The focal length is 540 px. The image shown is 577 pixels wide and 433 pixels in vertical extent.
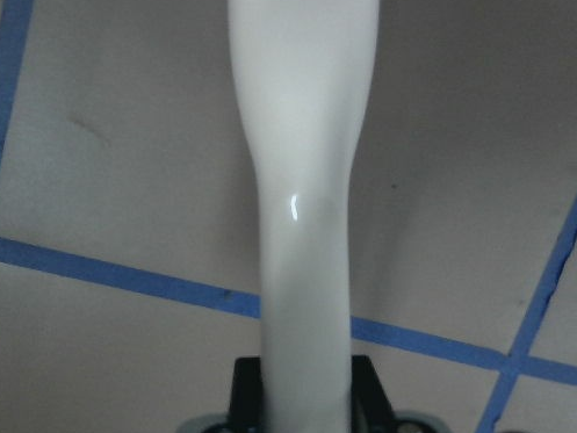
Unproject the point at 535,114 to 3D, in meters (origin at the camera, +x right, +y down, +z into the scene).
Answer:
(0.102, -0.042, 0.227)

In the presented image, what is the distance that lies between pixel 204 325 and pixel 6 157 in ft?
0.334

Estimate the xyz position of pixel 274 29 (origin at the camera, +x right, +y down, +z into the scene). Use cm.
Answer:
(-0.3, -4.5, 12.9)

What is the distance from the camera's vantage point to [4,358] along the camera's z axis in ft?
0.703

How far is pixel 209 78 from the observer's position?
7.85 inches

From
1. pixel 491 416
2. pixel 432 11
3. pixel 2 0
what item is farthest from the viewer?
pixel 491 416

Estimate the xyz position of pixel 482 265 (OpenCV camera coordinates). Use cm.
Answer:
(8.5, 2.1, 24.3)

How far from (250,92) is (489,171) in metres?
0.134

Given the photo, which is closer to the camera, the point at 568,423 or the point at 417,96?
the point at 417,96

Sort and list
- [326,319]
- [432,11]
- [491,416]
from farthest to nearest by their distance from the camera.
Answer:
[491,416] > [432,11] > [326,319]

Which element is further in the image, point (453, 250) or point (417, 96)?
point (453, 250)

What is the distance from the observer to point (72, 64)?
0.189 m

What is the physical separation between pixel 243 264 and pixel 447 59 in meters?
0.115

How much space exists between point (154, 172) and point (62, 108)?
0.134ft

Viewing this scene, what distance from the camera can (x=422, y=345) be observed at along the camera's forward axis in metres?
0.248

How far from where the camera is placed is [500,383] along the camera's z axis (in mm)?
262

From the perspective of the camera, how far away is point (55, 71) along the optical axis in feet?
0.619

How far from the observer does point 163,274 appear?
217 millimetres

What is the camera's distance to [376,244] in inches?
9.08

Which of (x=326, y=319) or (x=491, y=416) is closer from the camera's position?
(x=326, y=319)

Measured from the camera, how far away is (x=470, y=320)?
0.818 ft

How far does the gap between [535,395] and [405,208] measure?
120mm

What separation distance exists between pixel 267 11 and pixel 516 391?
0.222 metres
